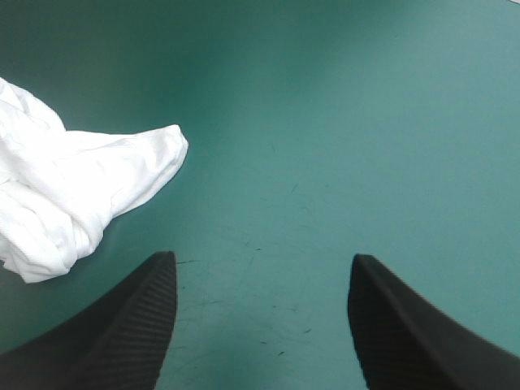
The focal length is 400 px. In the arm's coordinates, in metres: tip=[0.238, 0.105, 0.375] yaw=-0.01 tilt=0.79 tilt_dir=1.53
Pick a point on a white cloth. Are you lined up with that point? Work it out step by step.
White cloth: pixel (67, 182)
Spot straight below the gripper: (246, 335)
Offset right in the image ≈ -0.193 m
Offset up in the image ≈ 0.147 m
Image right, in the arm's axes = (cos(yaw), sin(yaw)) = (cos(-0.01), sin(-0.01)) = (1.000, -0.010)
Image up, in the arm's axes = (-sin(yaw), cos(yaw)) = (0.010, 1.000)
Move = offset right × image right + offset up × image up = -0.193 × (1.000, -0.010) + 0.147 × (0.010, 1.000) = (-0.192, 0.149) m
Target = tip + move = (0.238, 0.105) + (-0.192, 0.149) = (0.046, 0.254) m
Distance to move = √((-0.192)² + 0.149²) = 0.243 m
Lined up (within 0.02 m)? 0.243 ≥ 0.02, so no
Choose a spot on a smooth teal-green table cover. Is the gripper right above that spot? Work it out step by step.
Smooth teal-green table cover: pixel (351, 127)
Spot straight below the gripper: (246, 335)
Offset right in the image ≈ 0.121 m
Offset up in the image ≈ 0.236 m
Image right, in the arm's axes = (cos(yaw), sin(yaw)) = (cos(-0.01), sin(-0.01)) = (1.000, -0.010)
Image up, in the arm's axes = (-sin(yaw), cos(yaw)) = (0.010, 1.000)
Move = offset right × image right + offset up × image up = 0.121 × (1.000, -0.010) + 0.236 × (0.010, 1.000) = (0.123, 0.235) m
Target = tip + move = (0.238, 0.105) + (0.123, 0.235) = (0.361, 0.340) m
Distance to move = √(0.123² + 0.235²) = 0.265 m
Lined up (within 0.02 m)? 0.265 ≥ 0.02, so no
